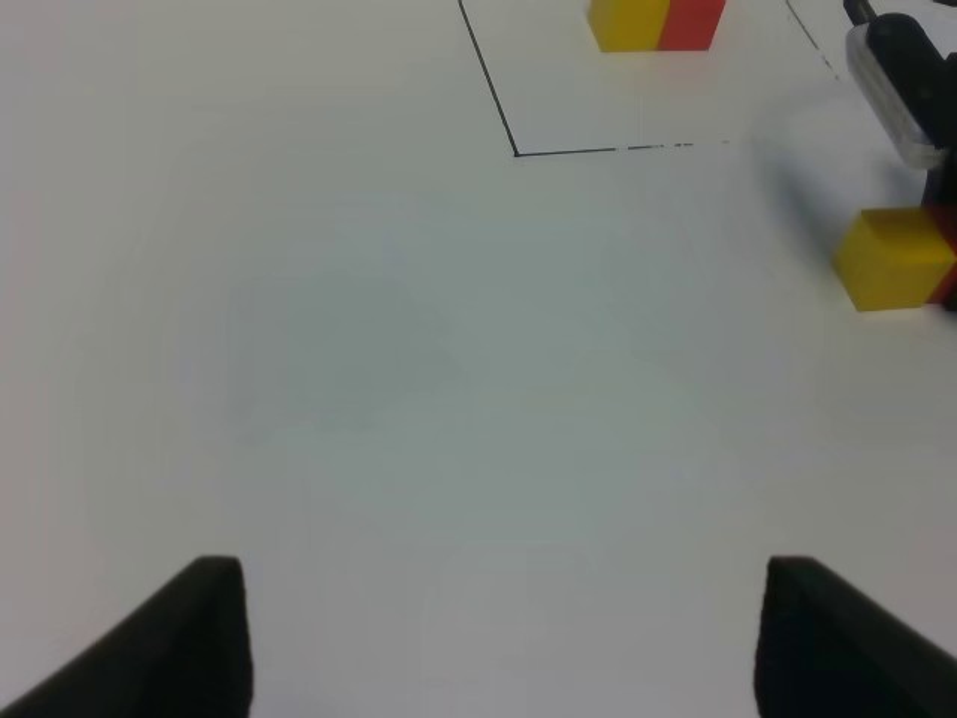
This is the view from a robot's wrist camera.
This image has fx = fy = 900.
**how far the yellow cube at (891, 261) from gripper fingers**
About 388 mm.

